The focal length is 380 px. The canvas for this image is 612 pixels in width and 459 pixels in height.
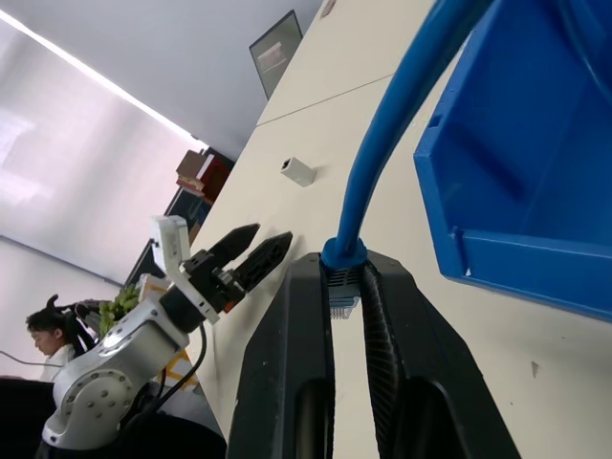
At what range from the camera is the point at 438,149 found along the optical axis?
6.13 inches

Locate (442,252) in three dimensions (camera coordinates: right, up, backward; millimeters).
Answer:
(62, -11, -166)

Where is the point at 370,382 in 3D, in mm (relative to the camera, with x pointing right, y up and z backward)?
(14, -30, -74)

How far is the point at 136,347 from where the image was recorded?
0.327m

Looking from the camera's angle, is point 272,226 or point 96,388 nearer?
point 96,388

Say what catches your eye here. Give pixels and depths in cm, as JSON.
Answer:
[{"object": "plug", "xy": [344, 287], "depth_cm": 9.5}]

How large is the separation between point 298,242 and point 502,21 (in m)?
0.275

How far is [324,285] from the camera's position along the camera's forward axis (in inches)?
3.09

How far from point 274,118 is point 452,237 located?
604mm

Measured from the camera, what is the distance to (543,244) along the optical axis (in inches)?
5.12

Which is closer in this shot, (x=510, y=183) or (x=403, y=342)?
(x=403, y=342)

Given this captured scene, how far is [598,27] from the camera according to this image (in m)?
0.196

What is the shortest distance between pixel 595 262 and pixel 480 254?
0.135ft

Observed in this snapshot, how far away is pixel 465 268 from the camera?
0.161 m

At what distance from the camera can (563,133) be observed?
0.202 m

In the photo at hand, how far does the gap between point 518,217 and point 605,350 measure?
2.73 inches

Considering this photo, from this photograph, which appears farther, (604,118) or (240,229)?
(240,229)

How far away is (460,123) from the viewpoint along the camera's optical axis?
0.163 m
